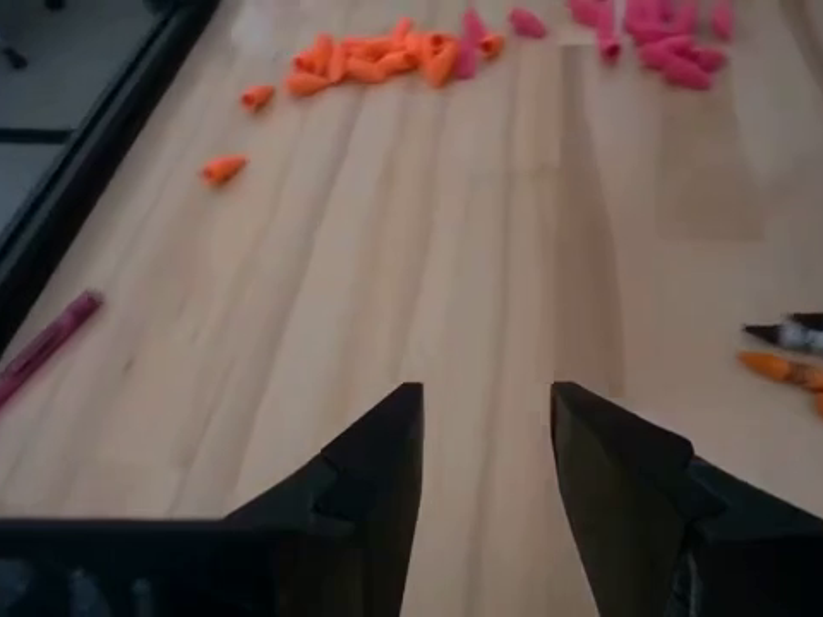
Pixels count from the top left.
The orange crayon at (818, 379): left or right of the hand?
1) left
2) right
2

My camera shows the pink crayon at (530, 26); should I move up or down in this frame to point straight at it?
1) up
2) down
1

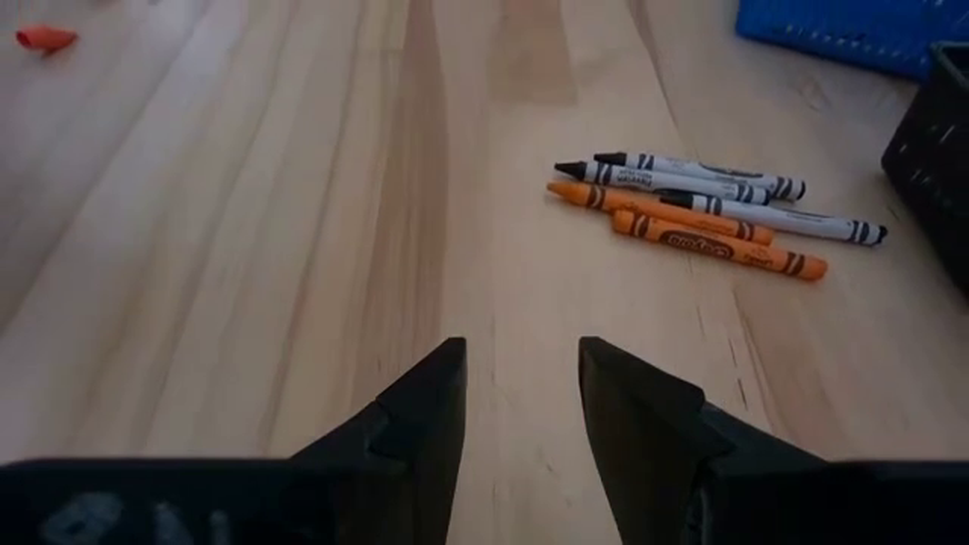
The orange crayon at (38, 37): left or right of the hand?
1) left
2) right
1

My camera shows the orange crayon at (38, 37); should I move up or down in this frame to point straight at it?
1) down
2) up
2

